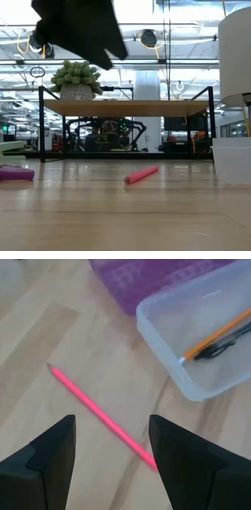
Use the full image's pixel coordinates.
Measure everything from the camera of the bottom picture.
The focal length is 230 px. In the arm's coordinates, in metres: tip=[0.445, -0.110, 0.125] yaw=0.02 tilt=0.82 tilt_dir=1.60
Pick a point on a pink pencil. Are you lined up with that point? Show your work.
Pink pencil: at (102, 416)
Going straight down, the gripper lands at: (104, 463)
Offset right in the picture ≈ -0.002 m
Offset up in the picture ≈ 0.048 m
Picture right, in the arm's axes = (cos(yaw), sin(yaw)) = (cos(0.02), sin(0.02)) = (1.000, 0.020)
Picture up, in the arm's axes = (-sin(yaw), cos(yaw)) = (-0.020, 1.000)
Move = offset right * picture right + offset up * picture up = -0.002 * (1.000, 0.020) + 0.048 * (-0.020, 1.000) = (-0.003, 0.048) m
Goal = tip + move = (0.445, -0.110) + (-0.003, 0.048) = (0.442, -0.062) m
Length of the move = sqrt((-0.003)^2 + 0.048^2) = 0.048 m
Lined up (within 0.02 m)? 0.048 >= 0.02, so no
